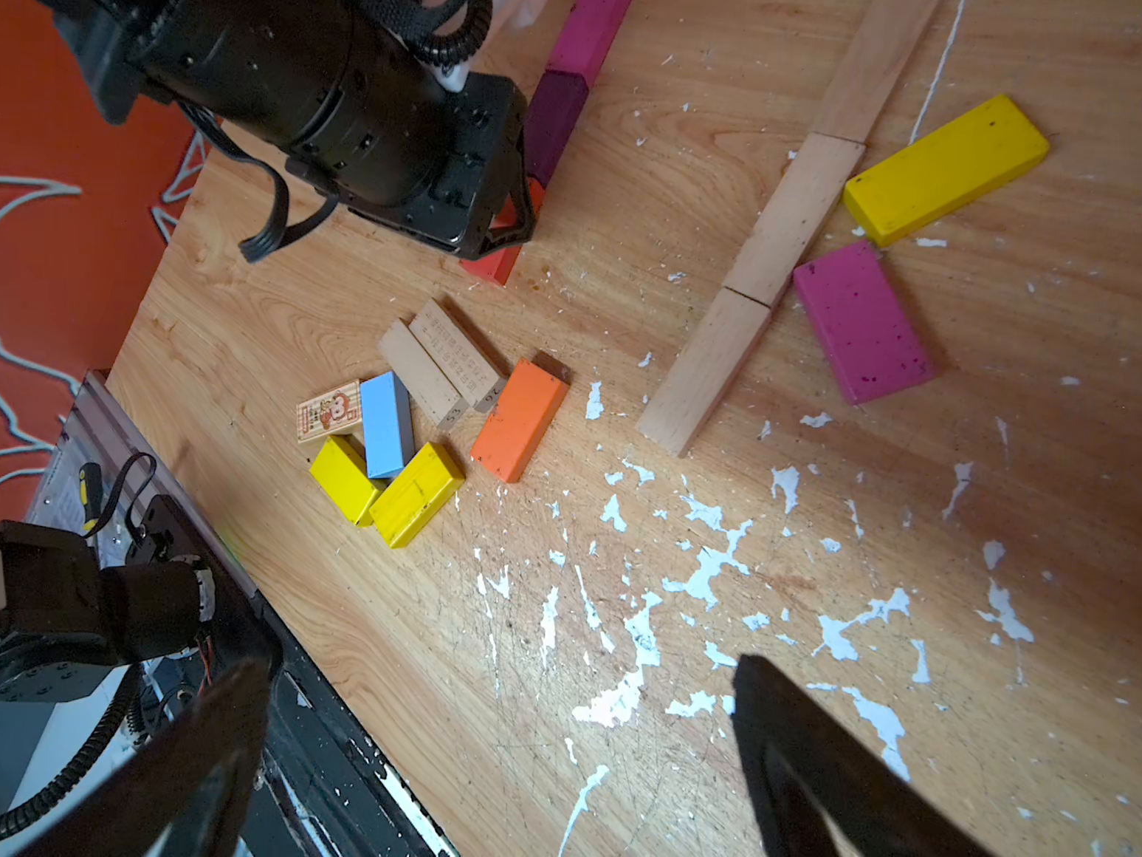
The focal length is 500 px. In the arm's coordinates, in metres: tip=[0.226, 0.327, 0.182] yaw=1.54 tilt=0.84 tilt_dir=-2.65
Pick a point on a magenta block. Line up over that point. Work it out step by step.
Magenta block: pixel (598, 30)
Going straight down, the gripper lands at: (671, 595)
Gap right in the picture ≈ -0.017 m
Gap up in the picture ≈ 0.298 m
Picture right, in the arm's axes = (cos(yaw), sin(yaw)) = (cos(1.54), sin(1.54)) = (0.031, 1.000)
Picture up, in the arm's axes = (-sin(yaw), cos(yaw)) = (-1.000, 0.031)
Move = gap right × picture right + gap up × picture up = -0.017 × (0.031, 1.000) + 0.298 × (-1.000, 0.031) = (-0.299, -0.008) m
Goal = tip + move = (0.226, 0.327) + (-0.299, -0.008) = (-0.073, 0.319) m
Length of the move = √((-0.299)² + (-0.008)²) = 0.299 m
Lined up to begin with (within 0.02 m)? 0.299 ≥ 0.02, so no
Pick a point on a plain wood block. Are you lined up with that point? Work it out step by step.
Plain wood block: pixel (701, 374)
Going straight down, the gripper lands at: (671, 595)
Gap right in the picture ≈ 0.023 m
Gap up in the picture ≈ 0.095 m
Picture right, in the arm's axes = (cos(yaw), sin(yaw)) = (cos(1.54), sin(1.54)) = (0.031, 1.000)
Picture up, in the arm's axes = (-sin(yaw), cos(yaw)) = (-1.000, 0.031)
Move = gap right × picture right + gap up × picture up = 0.023 × (0.031, 1.000) + 0.095 × (-1.000, 0.031) = (-0.094, 0.026) m
Goal = tip + move = (0.226, 0.327) + (-0.094, 0.026) = (0.132, 0.353) m
Length of the move = √((-0.094)² + 0.026²) = 0.098 m
Lined up (within 0.02 m)? 0.098 ≥ 0.02, so no
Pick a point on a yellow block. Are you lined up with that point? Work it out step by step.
Yellow block: pixel (986, 147)
Going straight down, the gripper lands at: (671, 595)
Gap right in the picture ≈ 0.137 m
Gap up in the picture ≈ 0.168 m
Picture right, in the arm's axes = (cos(yaw), sin(yaw)) = (cos(1.54), sin(1.54)) = (0.031, 1.000)
Picture up, in the arm's axes = (-sin(yaw), cos(yaw)) = (-1.000, 0.031)
Move = gap right × picture right + gap up × picture up = 0.137 × (0.031, 1.000) + 0.168 × (-1.000, 0.031) = (-0.164, 0.142) m
Goal = tip + move = (0.226, 0.327) + (-0.164, 0.142) = (0.062, 0.469) m
Length of the move = √((-0.164)² + 0.142²) = 0.217 m
Lined up (within 0.02 m)? 0.217 ≥ 0.02, so no
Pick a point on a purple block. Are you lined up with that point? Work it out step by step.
Purple block: pixel (873, 347)
Going straight down, the gripper lands at: (671, 595)
Gap right in the picture ≈ 0.090 m
Gap up in the picture ≈ 0.097 m
Picture right, in the arm's axes = (cos(yaw), sin(yaw)) = (cos(1.54), sin(1.54)) = (0.031, 1.000)
Picture up, in the arm's axes = (-sin(yaw), cos(yaw)) = (-1.000, 0.031)
Move = gap right × picture right + gap up × picture up = 0.090 × (0.031, 1.000) + 0.097 × (-1.000, 0.031) = (-0.094, 0.093) m
Goal = tip + move = (0.226, 0.327) + (-0.094, 0.093) = (0.132, 0.420) m
Length of the move = √((-0.094)² + 0.093²) = 0.132 m
Lined up (within 0.02 m)? 0.132 ≥ 0.02, so no
